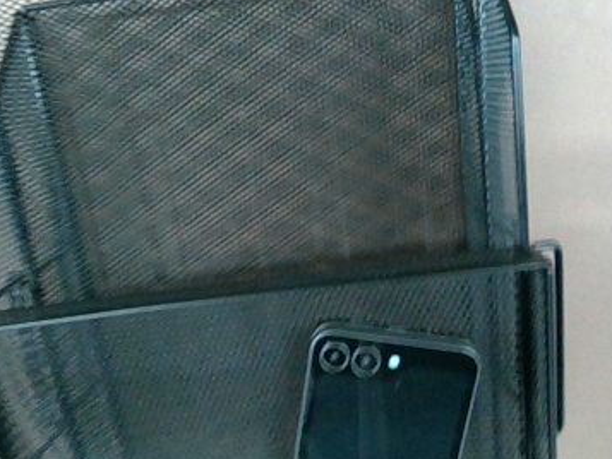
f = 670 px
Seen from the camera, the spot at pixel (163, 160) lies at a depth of 39.7 cm.
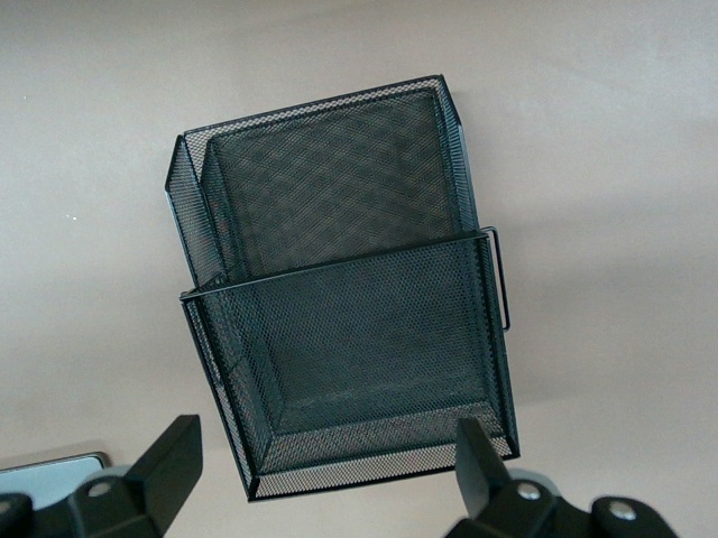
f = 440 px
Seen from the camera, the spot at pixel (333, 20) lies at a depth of 43.6 cm.
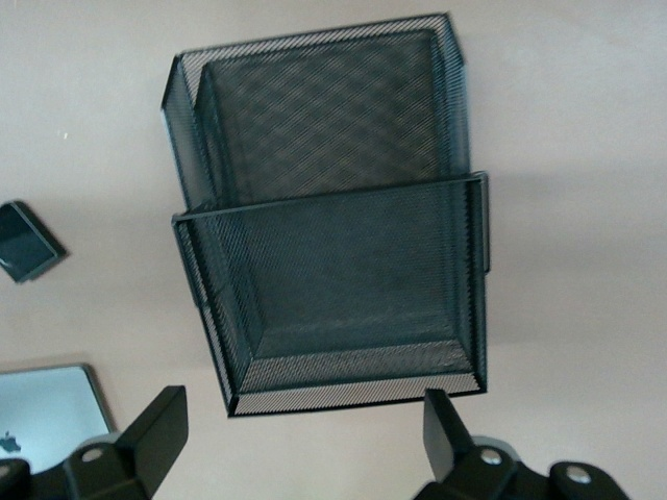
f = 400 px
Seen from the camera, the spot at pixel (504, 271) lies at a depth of 49.0 cm.
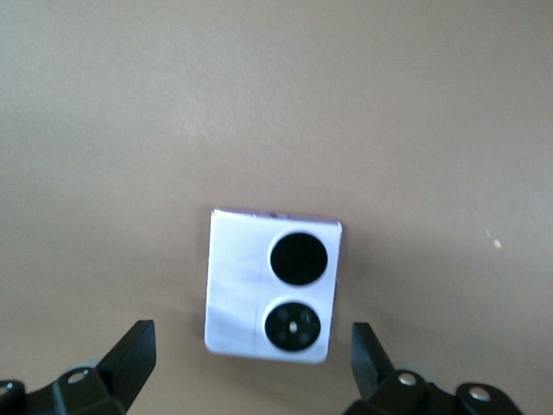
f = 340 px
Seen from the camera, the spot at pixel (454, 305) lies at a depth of 20.5 cm.
